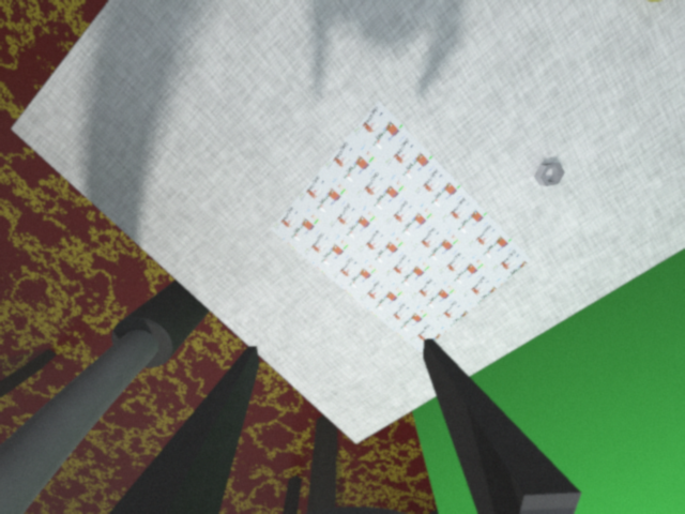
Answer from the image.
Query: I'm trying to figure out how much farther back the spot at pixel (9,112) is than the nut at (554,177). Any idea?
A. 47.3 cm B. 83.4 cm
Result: B
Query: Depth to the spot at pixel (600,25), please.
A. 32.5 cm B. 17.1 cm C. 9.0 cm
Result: A
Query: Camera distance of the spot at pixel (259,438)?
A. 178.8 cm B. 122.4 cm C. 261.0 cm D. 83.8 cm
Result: A
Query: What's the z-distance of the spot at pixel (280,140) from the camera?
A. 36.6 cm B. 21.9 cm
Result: A
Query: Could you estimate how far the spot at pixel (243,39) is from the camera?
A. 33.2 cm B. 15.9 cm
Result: A
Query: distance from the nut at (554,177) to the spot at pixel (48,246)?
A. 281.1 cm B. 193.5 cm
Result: B
